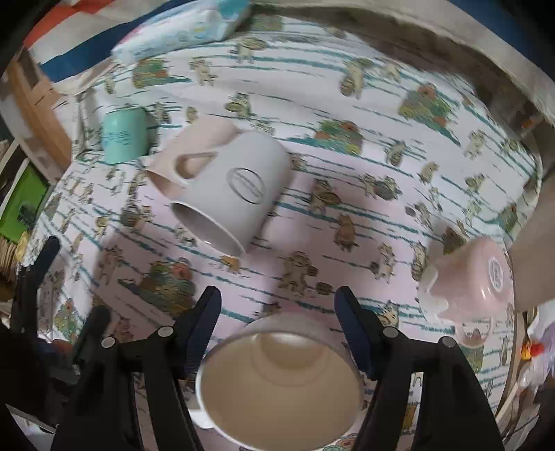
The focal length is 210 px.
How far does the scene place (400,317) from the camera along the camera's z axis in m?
0.19

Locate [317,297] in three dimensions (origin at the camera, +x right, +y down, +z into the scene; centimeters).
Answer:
(4.0, 6.3, 20.3)

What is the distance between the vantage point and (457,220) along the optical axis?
0.27 m

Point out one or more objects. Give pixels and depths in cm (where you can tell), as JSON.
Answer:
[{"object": "cat-print bench", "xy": [347, 138], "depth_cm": 27.8}, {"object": "pink cup", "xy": [468, 281]}, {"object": "grey mug", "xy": [228, 194], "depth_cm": 16.5}, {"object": "white cup", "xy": [279, 378]}]

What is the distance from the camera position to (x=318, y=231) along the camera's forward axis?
0.23m

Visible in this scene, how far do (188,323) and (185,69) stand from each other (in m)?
0.31

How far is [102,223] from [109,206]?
0.096ft

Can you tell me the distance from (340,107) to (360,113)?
0.090 feet

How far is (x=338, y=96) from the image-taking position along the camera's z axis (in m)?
0.22

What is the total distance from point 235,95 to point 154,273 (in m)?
0.26

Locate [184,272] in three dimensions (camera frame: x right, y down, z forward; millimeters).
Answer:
(-102, 41, 212)

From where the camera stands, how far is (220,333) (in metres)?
0.19

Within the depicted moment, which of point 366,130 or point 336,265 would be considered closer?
point 336,265

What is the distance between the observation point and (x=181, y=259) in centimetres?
21.8

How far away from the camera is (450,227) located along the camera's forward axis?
248mm

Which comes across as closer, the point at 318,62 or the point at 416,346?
the point at 416,346

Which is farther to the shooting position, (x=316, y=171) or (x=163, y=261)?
(x=316, y=171)

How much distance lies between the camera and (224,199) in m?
0.16
